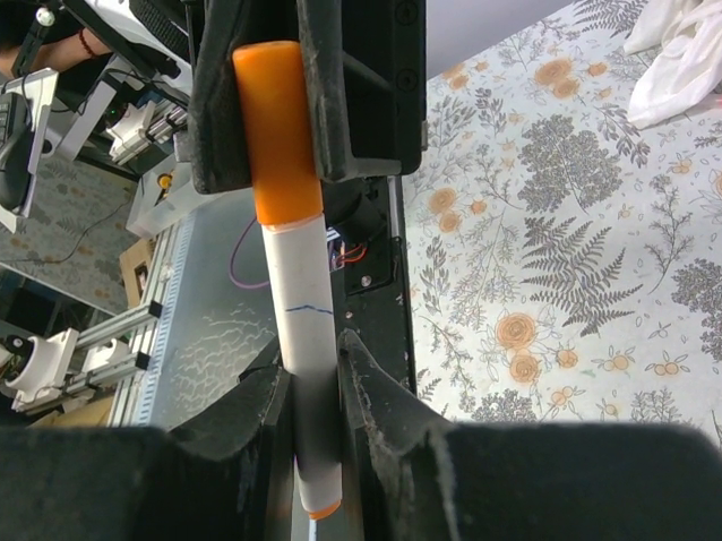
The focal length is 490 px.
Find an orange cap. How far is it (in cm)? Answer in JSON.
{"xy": [269, 70], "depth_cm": 7.8}
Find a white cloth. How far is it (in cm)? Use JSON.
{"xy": [706, 31], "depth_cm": 46.3}
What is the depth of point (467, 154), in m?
0.652
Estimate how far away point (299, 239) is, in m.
0.095
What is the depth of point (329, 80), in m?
0.076
